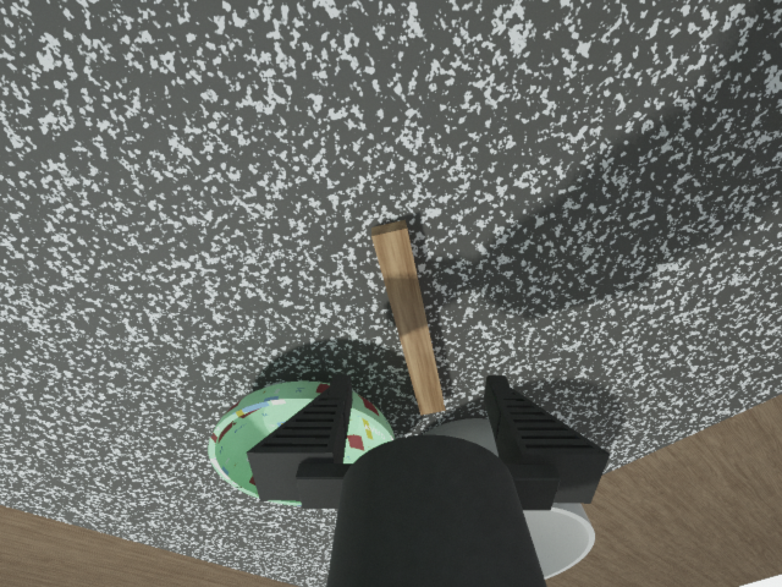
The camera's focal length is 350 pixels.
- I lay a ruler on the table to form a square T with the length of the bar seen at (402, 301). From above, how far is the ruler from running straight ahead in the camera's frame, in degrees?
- Around 77 degrees.
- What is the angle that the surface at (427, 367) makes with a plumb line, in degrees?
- Around 90 degrees.
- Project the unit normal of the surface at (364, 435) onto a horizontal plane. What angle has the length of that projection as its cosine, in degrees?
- Around 57 degrees.
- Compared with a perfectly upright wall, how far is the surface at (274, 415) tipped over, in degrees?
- Around 90 degrees.
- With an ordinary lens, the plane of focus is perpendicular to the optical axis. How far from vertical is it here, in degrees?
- Around 56 degrees.
